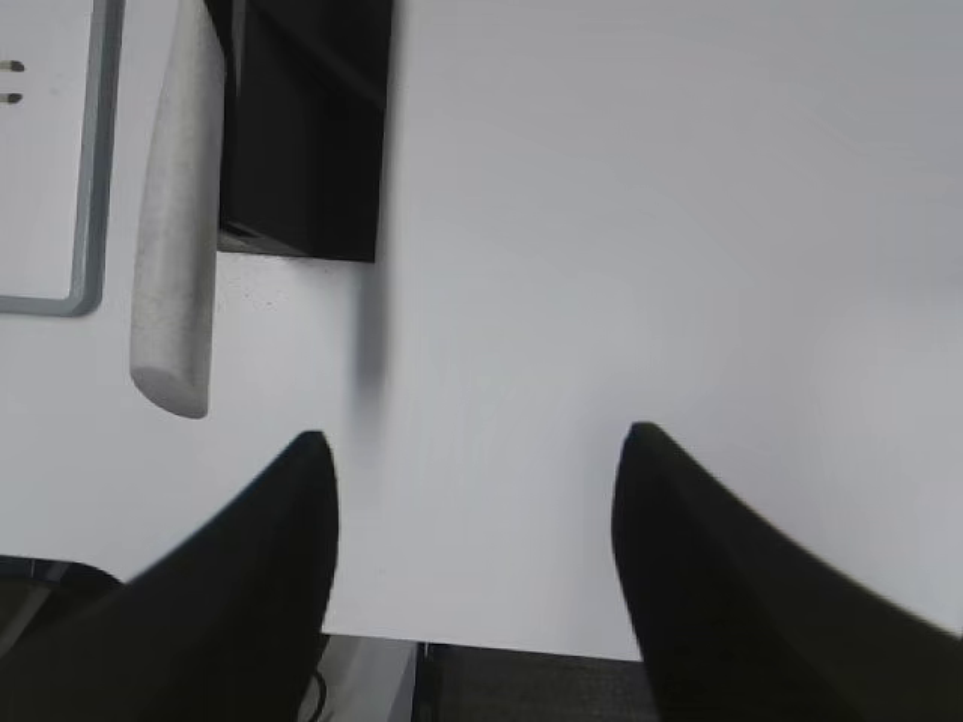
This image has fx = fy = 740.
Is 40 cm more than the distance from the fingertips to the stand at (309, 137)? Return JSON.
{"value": true}
